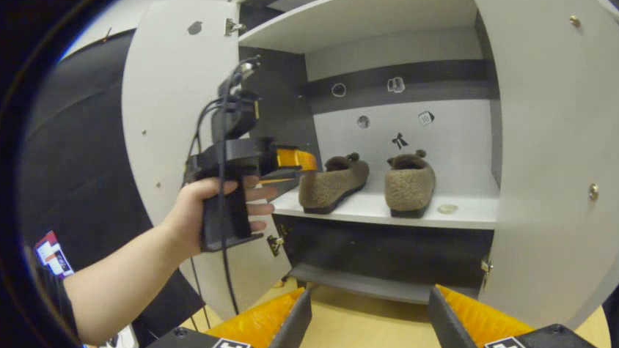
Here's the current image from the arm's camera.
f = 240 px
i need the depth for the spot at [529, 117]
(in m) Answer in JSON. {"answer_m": 0.142}
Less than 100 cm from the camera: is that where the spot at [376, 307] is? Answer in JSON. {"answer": true}
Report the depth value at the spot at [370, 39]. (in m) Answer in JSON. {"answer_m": 0.551}
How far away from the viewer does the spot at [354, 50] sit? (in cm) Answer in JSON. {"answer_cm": 58.8}
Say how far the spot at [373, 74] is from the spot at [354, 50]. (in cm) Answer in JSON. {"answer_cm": 11.0}
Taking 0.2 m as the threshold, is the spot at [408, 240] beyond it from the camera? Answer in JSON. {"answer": true}
